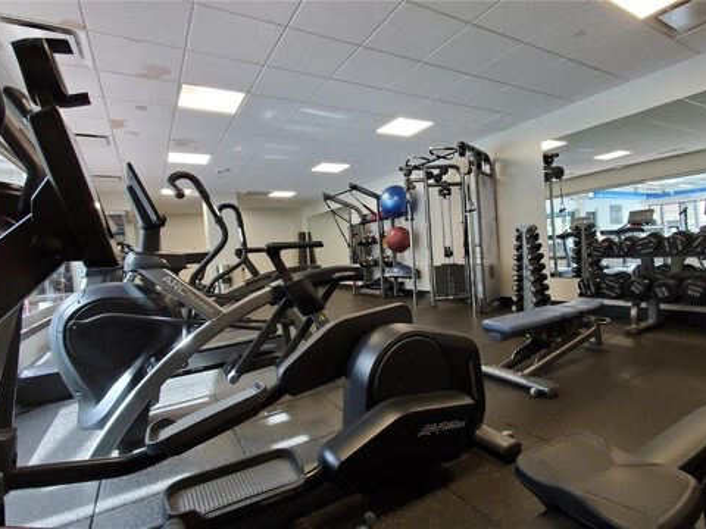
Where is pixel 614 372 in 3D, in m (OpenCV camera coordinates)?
(1.91, 0.79, 2.67)

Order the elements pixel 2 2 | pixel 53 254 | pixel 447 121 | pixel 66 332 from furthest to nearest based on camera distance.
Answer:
pixel 447 121 → pixel 2 2 → pixel 66 332 → pixel 53 254

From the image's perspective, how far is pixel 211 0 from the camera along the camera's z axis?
2.63m

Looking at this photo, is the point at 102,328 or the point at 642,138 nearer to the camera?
the point at 102,328

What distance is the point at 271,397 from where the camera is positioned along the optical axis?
1582mm

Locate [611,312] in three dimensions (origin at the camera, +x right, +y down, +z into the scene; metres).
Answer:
(3.09, 0.57, 4.35)

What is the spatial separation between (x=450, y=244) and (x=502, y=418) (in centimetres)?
533

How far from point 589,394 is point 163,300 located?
2.66 meters

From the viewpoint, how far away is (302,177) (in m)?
8.58

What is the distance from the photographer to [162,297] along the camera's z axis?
2291mm

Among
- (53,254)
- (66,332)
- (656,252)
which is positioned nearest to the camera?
(53,254)

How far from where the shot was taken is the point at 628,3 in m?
2.74

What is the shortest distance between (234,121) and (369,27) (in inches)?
101

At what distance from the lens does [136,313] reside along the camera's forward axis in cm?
215

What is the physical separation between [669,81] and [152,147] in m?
6.61

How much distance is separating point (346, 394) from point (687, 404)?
2047 mm

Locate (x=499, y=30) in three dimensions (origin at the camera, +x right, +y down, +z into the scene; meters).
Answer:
(1.19, -1.90, 3.02)

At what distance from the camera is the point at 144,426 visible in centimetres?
212

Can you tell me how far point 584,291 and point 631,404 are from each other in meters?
2.41

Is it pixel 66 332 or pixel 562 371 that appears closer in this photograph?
pixel 66 332

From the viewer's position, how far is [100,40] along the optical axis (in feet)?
9.96

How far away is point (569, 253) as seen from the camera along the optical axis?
4.86 m
